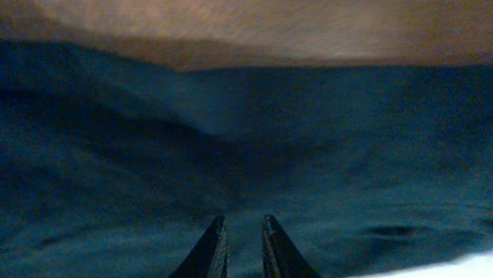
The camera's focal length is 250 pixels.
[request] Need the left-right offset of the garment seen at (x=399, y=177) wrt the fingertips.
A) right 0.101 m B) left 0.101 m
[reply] A
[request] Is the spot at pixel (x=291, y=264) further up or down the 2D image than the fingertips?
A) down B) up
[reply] A
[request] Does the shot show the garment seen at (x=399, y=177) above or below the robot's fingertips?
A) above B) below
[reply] A
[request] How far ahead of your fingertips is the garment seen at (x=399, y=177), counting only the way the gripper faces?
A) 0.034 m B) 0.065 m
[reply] B
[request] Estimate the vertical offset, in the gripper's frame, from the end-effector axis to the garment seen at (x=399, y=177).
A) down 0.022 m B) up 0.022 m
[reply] A
